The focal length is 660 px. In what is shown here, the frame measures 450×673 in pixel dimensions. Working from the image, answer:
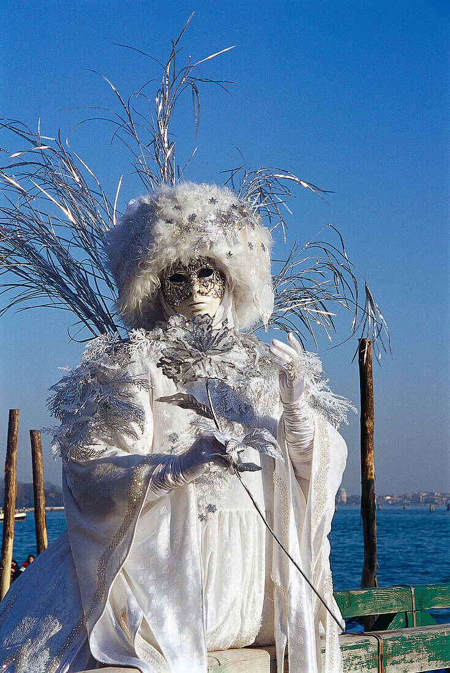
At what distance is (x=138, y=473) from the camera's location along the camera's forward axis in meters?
1.96

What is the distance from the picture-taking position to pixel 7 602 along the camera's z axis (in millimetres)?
2338

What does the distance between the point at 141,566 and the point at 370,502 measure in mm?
6465

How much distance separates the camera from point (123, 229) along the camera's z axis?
8.38 ft

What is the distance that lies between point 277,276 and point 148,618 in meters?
1.55

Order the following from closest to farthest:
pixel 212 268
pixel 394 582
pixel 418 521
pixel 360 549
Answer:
pixel 212 268 → pixel 394 582 → pixel 360 549 → pixel 418 521

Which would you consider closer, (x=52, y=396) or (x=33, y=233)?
(x=52, y=396)

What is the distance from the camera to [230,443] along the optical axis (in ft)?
5.23

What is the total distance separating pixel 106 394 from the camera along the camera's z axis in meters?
2.12

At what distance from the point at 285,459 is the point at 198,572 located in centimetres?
50

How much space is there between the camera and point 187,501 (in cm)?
209

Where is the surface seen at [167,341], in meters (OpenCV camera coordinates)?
(-0.16, 0.01, 1.87)

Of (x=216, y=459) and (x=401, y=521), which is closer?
(x=216, y=459)

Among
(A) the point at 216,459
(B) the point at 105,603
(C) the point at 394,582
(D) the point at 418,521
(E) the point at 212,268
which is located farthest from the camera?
(D) the point at 418,521

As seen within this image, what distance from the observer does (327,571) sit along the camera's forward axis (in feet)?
7.75

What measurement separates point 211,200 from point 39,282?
0.82 meters

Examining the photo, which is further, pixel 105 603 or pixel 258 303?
pixel 258 303

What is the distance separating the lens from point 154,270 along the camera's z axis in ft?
8.10

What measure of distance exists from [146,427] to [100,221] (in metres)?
1.07

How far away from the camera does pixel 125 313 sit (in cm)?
257

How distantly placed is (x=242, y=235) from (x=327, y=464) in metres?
0.93

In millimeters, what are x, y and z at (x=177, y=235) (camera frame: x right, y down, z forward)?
(-175, -374, 2445)

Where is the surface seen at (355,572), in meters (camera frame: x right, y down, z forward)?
(4.82, 8.75, 24.33)
